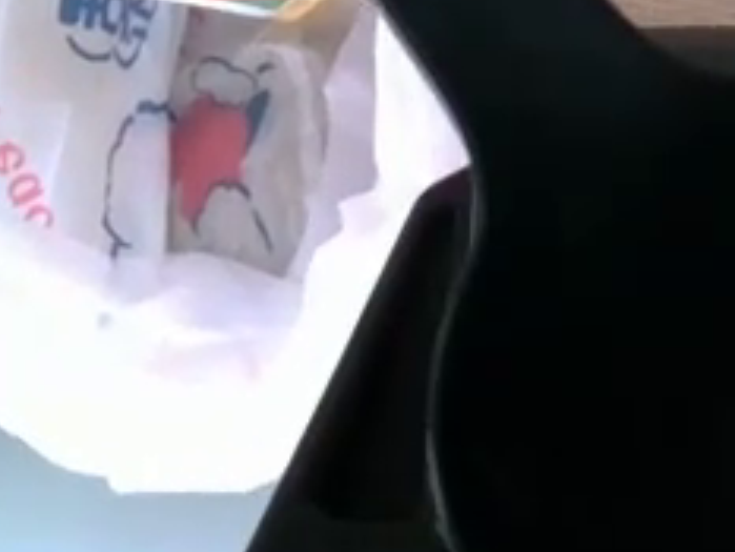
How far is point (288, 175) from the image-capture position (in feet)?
1.135

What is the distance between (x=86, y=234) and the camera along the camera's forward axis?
38.7 cm

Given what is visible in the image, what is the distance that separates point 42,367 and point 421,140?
16.4cm

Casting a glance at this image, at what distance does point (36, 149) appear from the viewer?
39.3 centimetres

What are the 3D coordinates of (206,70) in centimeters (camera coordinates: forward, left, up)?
(36.3, 5.2, 7.0)

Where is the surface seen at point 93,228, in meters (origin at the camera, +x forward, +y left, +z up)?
(0.387, 0.094, 0.017)

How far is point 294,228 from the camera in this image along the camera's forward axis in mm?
345

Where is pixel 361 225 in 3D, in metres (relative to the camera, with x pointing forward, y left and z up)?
(0.236, 0.000, 0.012)

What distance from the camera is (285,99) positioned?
1.126 ft

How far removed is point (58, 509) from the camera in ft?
5.597

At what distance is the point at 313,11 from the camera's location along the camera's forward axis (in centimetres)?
32.8

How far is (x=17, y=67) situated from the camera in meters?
0.393

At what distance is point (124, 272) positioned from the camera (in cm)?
38.0
